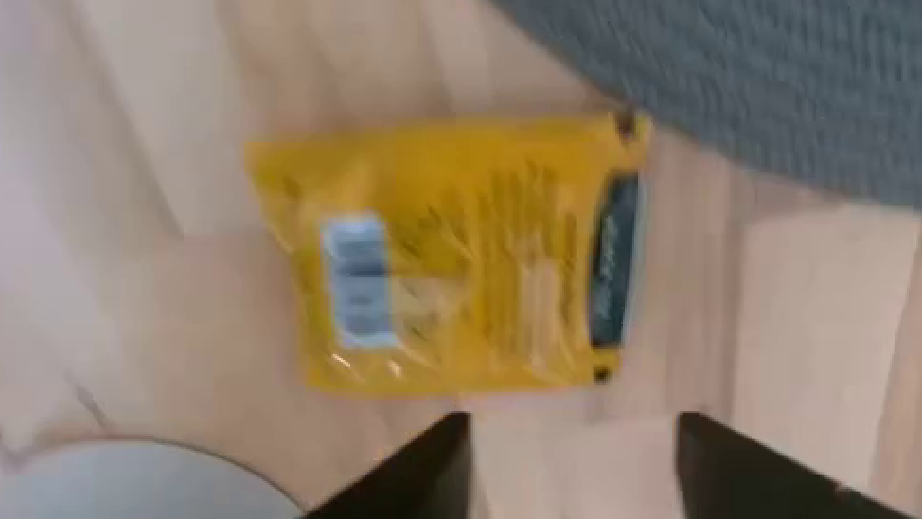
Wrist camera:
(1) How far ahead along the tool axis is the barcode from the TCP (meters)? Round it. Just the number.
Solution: 0.02
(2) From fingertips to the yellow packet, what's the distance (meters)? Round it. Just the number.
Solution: 0.05
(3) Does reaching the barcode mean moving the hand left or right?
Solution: left
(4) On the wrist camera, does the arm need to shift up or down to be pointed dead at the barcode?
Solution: up
